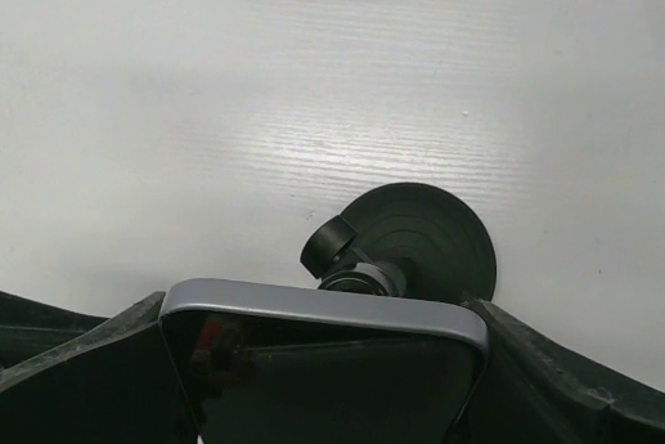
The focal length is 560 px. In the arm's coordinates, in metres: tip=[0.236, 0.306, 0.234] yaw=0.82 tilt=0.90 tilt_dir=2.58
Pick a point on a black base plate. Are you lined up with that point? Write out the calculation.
Black base plate: at (422, 232)
Where the gripper would land if lowered vertically: (323, 311)
Error right in the image ≈ 0.012 m
Error up in the image ≈ 0.027 m
Image right, in the arm's axes = (cos(yaw), sin(yaw)) = (cos(0.82), sin(0.82)) = (0.682, 0.731)
Image up, in the arm's axes = (-sin(yaw), cos(yaw)) = (-0.731, 0.682)
Move = error right * image right + error up * image up = 0.012 * (0.682, 0.731) + 0.027 * (-0.731, 0.682) = (-0.012, 0.027) m
Goal = tip + move = (0.236, 0.306) + (-0.012, 0.027) = (0.224, 0.333) m
Distance to move = sqrt((-0.012)^2 + 0.027^2) = 0.030 m
Lined up (within 0.02 m)? 0.030 >= 0.02, so no
